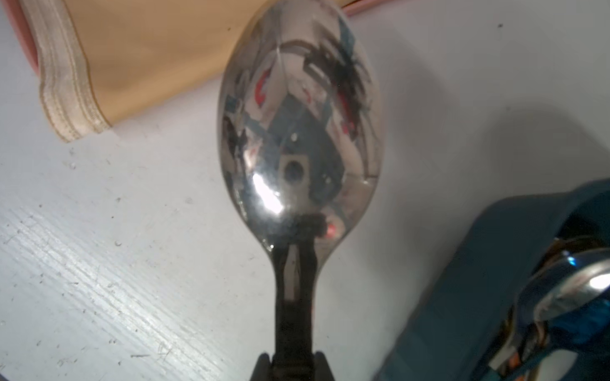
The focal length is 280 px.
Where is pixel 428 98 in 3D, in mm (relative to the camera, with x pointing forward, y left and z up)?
(199, -82, 57)

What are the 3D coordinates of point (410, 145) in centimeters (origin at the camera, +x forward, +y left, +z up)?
(19.6, -7.0, 2.7)

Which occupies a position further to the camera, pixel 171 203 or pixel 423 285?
pixel 423 285

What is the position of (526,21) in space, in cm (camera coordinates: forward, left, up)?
(21.5, -15.4, 10.9)

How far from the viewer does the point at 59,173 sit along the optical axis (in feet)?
0.488

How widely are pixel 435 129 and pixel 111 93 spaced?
19.4 centimetres

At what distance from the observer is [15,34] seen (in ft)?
0.475

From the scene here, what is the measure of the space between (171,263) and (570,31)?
12.38 inches

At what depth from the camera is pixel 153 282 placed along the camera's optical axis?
16.0 centimetres

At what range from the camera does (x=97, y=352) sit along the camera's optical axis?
0.500ft

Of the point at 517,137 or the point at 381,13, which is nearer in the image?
the point at 381,13

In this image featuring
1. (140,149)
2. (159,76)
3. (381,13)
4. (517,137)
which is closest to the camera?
(159,76)

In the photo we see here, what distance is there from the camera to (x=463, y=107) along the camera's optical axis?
205 mm

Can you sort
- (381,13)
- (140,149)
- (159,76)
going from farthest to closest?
(381,13) > (140,149) > (159,76)

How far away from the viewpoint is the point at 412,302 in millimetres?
198

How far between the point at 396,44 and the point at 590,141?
167mm

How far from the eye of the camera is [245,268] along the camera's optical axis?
0.564 feet

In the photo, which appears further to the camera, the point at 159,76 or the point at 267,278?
the point at 267,278

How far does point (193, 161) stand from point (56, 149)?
0.075 metres

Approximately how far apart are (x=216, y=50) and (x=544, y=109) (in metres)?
0.230

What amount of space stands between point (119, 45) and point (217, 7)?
56 mm

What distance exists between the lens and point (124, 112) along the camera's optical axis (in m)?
0.128

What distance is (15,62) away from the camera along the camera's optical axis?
0.144m
